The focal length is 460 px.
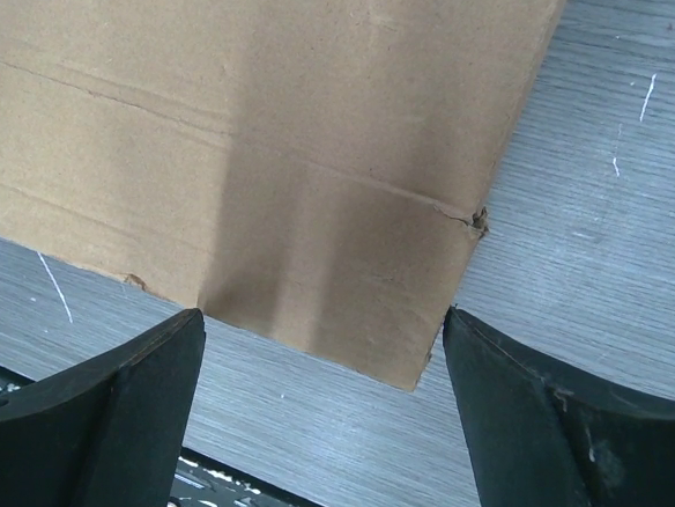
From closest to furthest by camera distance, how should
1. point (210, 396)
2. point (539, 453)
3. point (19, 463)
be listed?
point (19, 463) < point (539, 453) < point (210, 396)

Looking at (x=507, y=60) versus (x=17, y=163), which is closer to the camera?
(x=507, y=60)

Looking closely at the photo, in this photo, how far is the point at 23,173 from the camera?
14.6 centimetres

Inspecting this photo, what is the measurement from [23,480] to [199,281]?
8.7cm

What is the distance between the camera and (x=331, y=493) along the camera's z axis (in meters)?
0.277

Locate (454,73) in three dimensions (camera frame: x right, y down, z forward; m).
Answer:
(0.029, -0.045, 0.115)

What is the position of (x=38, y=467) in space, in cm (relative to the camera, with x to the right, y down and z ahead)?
(-4.4, 3.1, 6.4)

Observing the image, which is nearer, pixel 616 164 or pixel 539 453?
pixel 539 453

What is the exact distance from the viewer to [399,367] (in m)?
0.140

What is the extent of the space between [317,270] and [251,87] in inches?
2.16

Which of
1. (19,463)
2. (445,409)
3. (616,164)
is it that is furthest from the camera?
(445,409)

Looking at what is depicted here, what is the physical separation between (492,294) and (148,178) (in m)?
0.157

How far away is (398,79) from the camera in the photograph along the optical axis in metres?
0.118

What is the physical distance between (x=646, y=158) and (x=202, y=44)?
17.0 centimetres

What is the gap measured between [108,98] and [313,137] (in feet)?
0.211

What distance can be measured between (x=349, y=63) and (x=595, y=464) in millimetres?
102

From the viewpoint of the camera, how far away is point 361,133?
12.3 centimetres

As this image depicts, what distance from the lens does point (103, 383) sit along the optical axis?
8.4 centimetres

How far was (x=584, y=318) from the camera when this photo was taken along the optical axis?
0.676 ft

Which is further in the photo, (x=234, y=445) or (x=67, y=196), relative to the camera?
(x=234, y=445)

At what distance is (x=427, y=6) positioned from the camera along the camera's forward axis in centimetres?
11.2

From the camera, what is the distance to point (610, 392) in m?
0.078

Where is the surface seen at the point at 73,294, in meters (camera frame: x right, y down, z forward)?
(-0.167, 0.026, 0.281)
